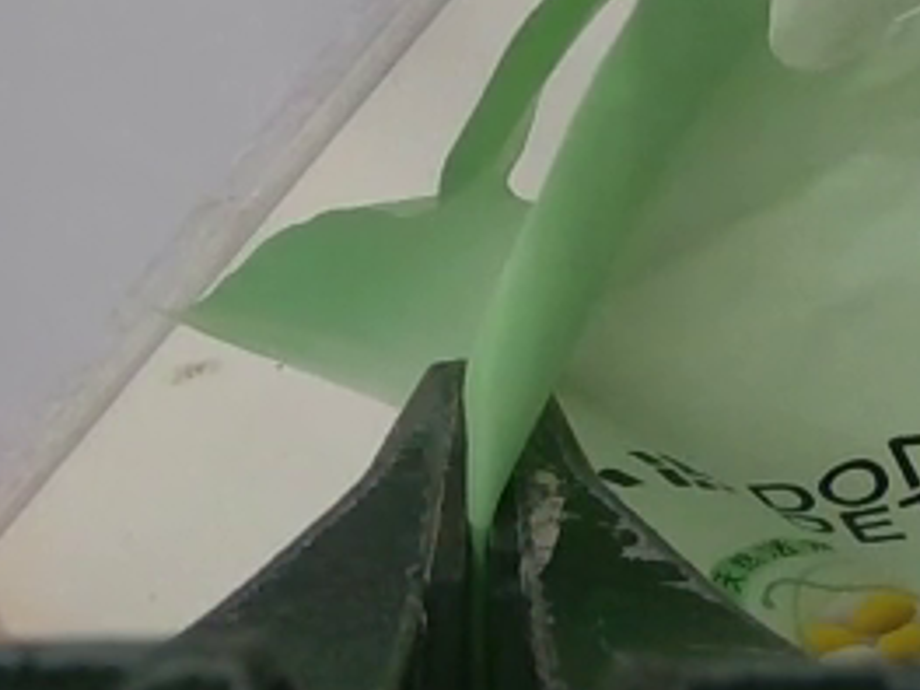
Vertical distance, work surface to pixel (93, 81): 10.7 cm
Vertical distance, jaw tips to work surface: 26.8 cm
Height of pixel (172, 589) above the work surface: 0.0 cm
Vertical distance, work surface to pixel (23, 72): 13.4 cm
